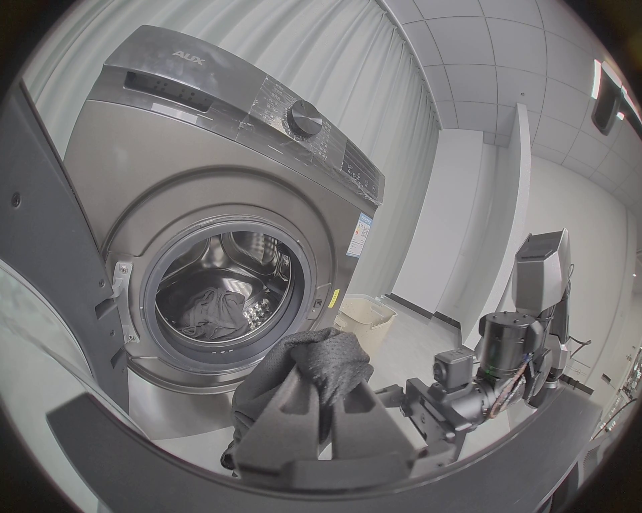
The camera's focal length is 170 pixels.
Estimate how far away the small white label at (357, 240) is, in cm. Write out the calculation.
Real size ~ 11.5 cm
Endpoints: (352, 256), (367, 216)
Size in pixels = sqrt((367 - 352)**2 + (256 - 216)**2) = 43 px
Distance from the camera = focal length * real size / size in pixels = 170 * 11.5 / 43 = 45.5 cm
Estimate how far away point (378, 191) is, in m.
0.430
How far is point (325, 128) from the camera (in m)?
0.272
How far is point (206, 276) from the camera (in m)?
0.491
